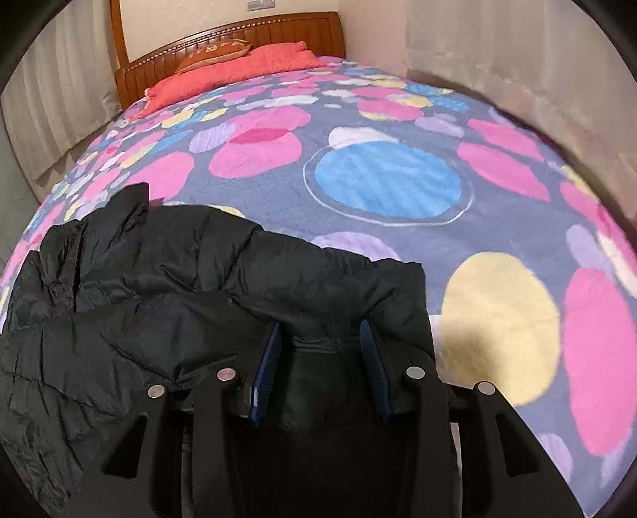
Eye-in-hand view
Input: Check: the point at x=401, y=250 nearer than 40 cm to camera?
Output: yes
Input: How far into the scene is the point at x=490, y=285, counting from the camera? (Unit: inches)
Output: Roughly 5 in.
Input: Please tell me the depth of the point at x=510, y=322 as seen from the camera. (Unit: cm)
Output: 12 cm or so.
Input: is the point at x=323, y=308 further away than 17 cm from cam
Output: no
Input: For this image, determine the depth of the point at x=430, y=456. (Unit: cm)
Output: It's roughly 4 cm from the lens.
